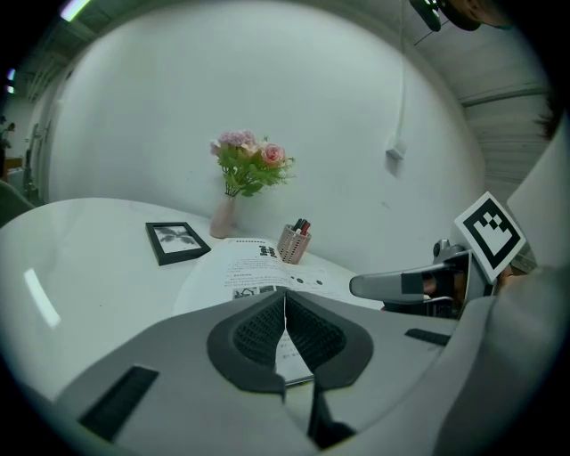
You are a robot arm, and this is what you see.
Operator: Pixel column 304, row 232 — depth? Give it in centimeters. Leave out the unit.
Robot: 41.5
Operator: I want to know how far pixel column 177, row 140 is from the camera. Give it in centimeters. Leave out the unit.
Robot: 39.0
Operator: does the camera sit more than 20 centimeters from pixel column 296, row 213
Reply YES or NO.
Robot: YES
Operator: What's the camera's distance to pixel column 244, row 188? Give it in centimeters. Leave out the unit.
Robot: 35.1
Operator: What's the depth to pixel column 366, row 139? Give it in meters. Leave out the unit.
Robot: 0.474
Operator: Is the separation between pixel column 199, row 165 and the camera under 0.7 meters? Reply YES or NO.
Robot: YES
